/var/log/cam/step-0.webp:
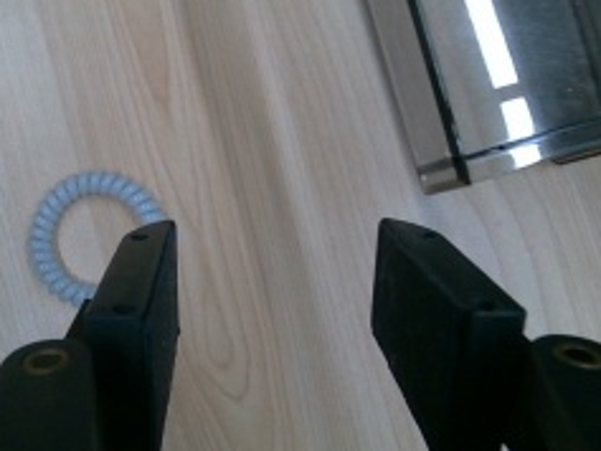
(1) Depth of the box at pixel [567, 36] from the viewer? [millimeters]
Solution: 246
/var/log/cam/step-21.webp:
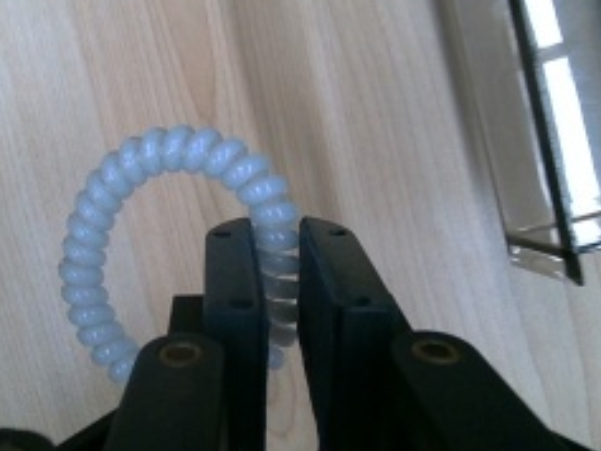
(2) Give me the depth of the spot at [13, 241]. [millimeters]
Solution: 189
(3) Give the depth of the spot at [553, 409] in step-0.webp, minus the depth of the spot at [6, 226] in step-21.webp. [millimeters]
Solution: -123
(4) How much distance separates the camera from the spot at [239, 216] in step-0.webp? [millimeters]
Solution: 218
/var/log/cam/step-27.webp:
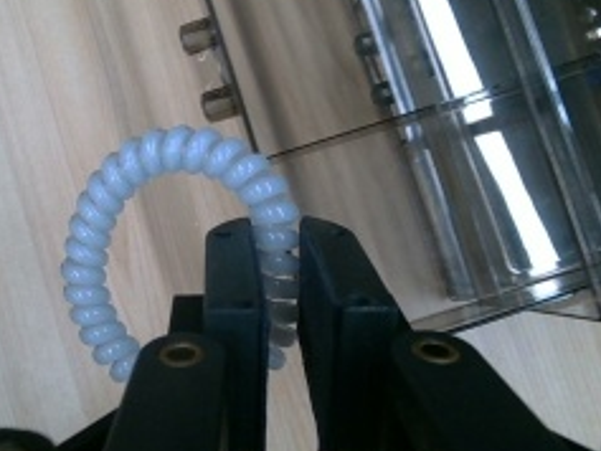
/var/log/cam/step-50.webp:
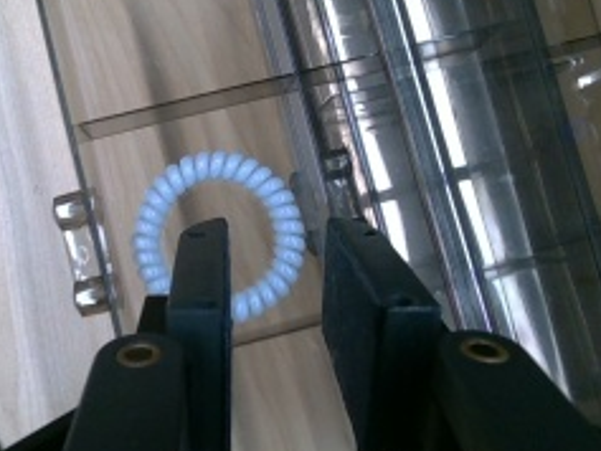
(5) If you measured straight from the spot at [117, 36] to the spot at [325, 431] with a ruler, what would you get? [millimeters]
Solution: 196
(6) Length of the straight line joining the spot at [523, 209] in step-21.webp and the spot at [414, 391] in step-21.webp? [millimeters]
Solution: 168
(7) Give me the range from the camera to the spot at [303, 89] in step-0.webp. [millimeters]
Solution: 223
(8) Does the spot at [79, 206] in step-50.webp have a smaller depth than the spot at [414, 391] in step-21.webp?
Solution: No
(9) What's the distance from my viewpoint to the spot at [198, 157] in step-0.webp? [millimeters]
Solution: 215
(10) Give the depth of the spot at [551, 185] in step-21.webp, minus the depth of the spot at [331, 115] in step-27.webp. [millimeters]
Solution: -162
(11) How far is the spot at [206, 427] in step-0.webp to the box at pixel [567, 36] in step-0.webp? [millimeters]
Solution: 219
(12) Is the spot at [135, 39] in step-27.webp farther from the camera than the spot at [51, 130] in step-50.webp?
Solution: Yes
